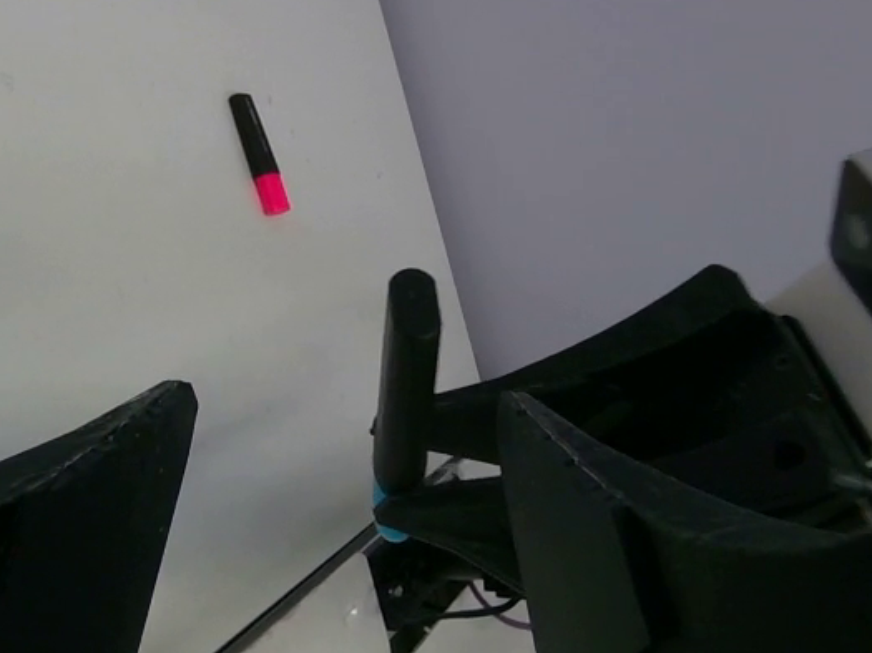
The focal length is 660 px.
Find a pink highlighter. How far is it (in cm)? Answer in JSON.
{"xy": [264, 171], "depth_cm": 55.3}
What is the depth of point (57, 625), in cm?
8.9
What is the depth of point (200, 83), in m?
0.53
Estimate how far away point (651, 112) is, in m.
0.74
